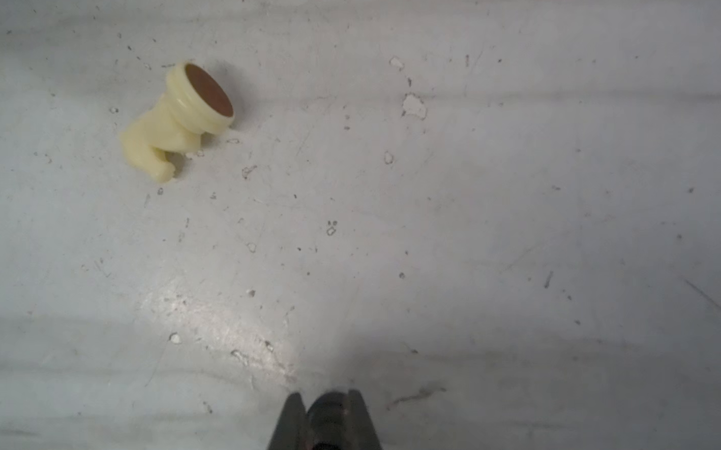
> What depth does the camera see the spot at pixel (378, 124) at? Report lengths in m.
0.119 meters
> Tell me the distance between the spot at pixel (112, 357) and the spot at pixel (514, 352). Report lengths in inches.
5.6 inches
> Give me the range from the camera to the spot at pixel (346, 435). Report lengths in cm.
7.9 centimeters
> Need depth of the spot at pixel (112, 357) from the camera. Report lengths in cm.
12.0 centimeters
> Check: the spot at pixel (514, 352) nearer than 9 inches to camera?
yes
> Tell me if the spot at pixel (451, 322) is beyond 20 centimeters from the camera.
no
